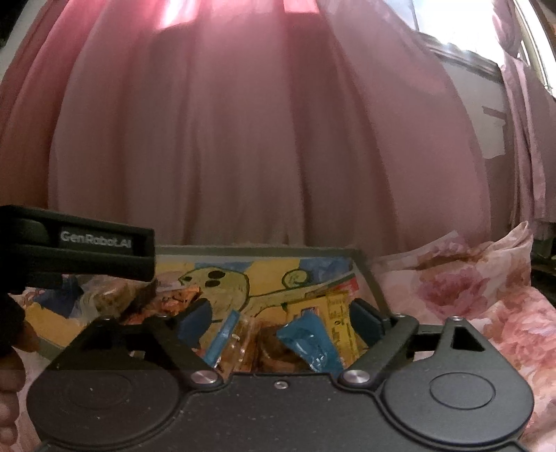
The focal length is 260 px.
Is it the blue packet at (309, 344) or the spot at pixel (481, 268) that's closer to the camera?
the blue packet at (309, 344)
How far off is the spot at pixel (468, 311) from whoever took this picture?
roughly 239 millimeters
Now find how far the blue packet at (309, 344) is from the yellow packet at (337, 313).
roughly 58 millimeters
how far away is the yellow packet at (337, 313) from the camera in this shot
roughly 202 millimeters
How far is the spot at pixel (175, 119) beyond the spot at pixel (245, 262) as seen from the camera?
roughly 74 millimeters
